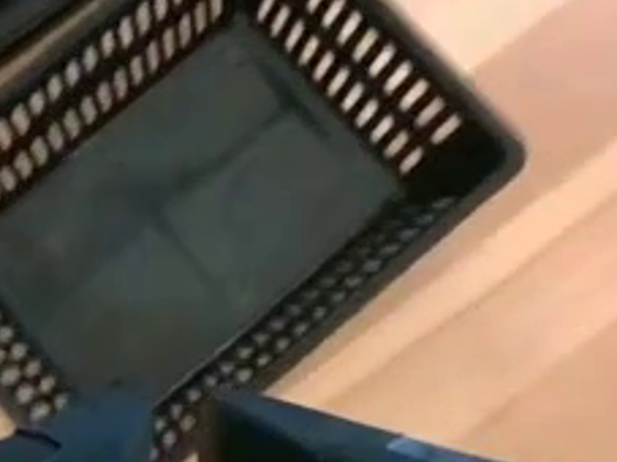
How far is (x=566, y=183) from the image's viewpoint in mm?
327

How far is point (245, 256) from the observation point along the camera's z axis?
0.304 meters

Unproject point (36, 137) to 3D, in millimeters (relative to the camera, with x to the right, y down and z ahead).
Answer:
(-88, -31, 279)

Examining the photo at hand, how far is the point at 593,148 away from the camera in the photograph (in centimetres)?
33.2

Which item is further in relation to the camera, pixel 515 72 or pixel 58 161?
pixel 515 72

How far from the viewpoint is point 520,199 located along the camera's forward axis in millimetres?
324

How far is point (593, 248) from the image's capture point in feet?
1.062

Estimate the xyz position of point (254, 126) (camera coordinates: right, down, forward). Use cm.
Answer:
(-2.0, -3.6, 31.5)

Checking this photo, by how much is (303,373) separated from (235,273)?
0.133 ft

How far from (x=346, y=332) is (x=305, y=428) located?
22.6cm

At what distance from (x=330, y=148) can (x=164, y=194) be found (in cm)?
6.0

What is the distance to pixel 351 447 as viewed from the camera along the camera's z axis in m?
0.074

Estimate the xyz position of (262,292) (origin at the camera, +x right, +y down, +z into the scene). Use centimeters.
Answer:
(-1.6, 2.1, 30.1)

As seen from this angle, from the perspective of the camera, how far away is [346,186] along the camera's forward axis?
31.5 cm

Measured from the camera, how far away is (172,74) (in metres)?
0.312

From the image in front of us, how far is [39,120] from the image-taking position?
274 millimetres

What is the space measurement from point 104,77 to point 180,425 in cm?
11.7

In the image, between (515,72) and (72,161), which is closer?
(72,161)

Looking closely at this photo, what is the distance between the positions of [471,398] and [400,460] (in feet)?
0.797

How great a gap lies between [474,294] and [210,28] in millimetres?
128
